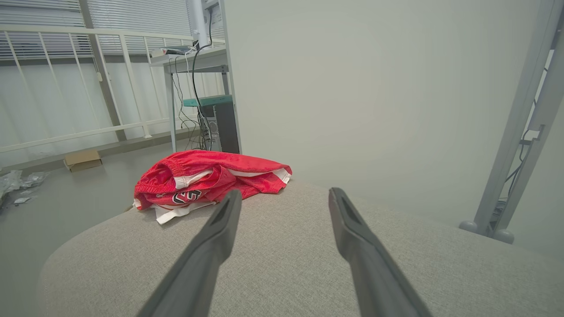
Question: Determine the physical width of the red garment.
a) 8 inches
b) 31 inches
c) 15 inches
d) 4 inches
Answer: d) 4 inches

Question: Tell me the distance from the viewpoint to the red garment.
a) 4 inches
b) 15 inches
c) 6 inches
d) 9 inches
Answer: b) 15 inches

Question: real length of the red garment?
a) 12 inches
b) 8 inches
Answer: a) 12 inches

